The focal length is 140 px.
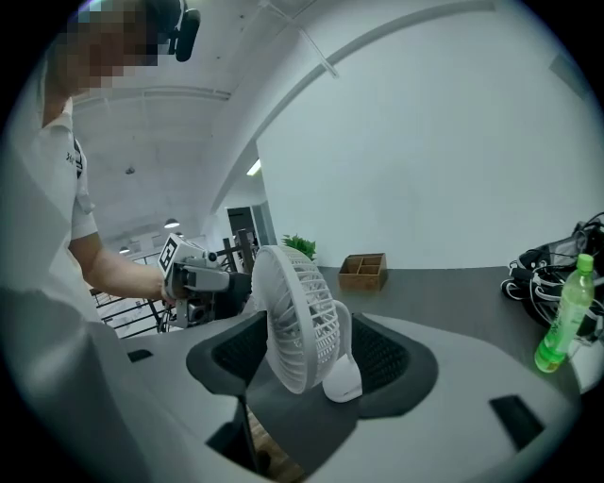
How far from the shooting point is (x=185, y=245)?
0.675 feet

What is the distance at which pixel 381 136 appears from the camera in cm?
56.8

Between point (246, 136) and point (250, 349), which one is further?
point (246, 136)

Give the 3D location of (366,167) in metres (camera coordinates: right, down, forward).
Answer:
(0.333, -0.406, 0.674)

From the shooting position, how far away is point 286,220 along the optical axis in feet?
4.093

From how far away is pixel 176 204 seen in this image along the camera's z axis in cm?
404.0

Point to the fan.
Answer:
(293, 316)

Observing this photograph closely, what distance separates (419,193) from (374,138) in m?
0.365

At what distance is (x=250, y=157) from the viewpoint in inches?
65.42

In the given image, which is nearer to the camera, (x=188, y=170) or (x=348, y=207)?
(x=348, y=207)

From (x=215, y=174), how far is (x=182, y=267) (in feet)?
9.969

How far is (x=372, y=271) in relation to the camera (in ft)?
1.937

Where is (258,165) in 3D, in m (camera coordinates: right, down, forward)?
(-1.154, -1.951, 3.220)

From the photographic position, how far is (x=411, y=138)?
48.0 centimetres

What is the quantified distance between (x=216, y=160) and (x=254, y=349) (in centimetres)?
315.6

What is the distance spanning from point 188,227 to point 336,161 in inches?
258.21

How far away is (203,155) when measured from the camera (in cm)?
292.7

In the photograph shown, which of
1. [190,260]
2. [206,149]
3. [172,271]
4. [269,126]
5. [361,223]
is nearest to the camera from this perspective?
[172,271]
